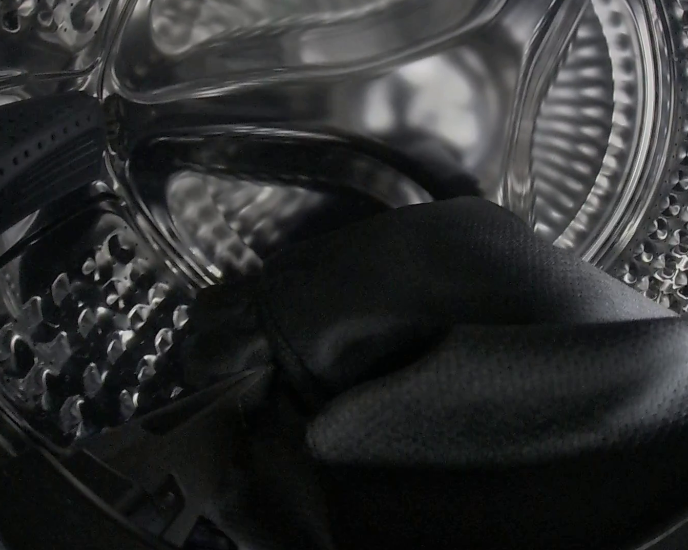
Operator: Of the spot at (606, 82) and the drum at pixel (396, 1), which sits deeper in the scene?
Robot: The spot at (606, 82)
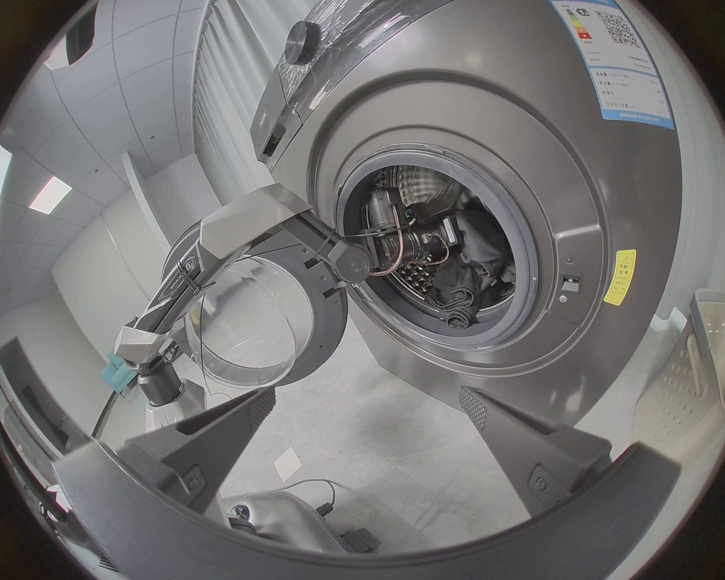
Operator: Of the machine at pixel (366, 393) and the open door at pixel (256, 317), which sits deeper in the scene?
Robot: The machine
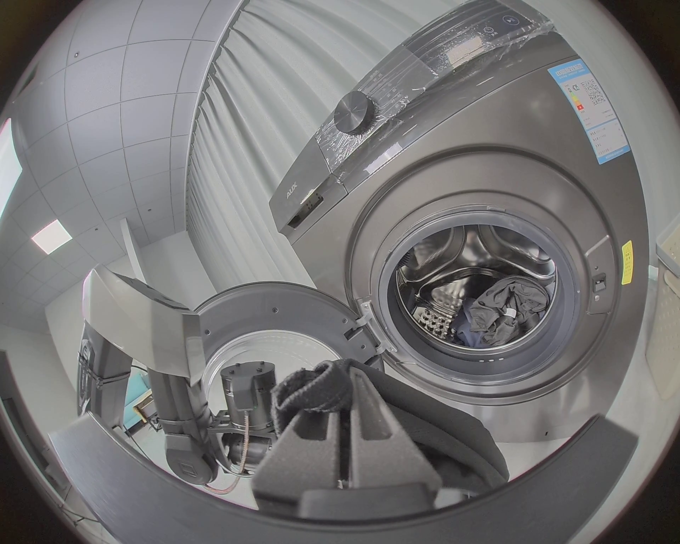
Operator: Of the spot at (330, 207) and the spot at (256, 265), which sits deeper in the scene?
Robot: The spot at (256, 265)
